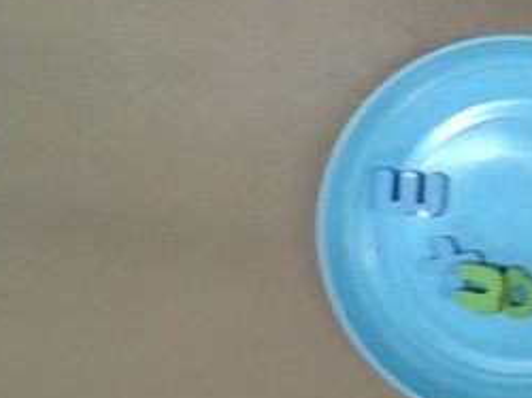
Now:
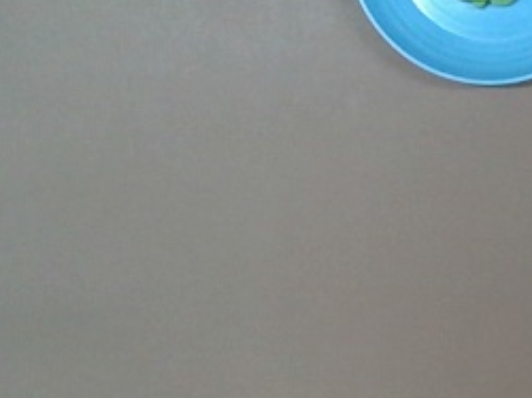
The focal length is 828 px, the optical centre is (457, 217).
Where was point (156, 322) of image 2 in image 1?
out of view
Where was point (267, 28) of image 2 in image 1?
[215, 284]
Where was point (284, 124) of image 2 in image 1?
out of view
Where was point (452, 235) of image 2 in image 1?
out of view
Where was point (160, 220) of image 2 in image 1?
out of view
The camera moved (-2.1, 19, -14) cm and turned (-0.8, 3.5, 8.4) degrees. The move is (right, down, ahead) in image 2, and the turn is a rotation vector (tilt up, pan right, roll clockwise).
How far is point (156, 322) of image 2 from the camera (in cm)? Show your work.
In image 1: out of view, so can't triangulate
Depth by eye ≈ 64.3 cm
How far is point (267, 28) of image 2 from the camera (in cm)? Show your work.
In image 1: (215, 284)
Lens distortion: small
With the camera's turn undone = (215, 284) rotated by (0.8, -3.5, -8.4) degrees = (171, 313)
Parallax in y = 313 - 28 = 285 px
Pixels from centre = 313 - 217 = 96 px
Depth = (focal length × move down - pixels from centre × move ahead) / parallax = (828 × 19 - 96 × (-14)) / 285 = (15732 - (-1344)) / 285 = 17076 / 285 = 59.9 cm
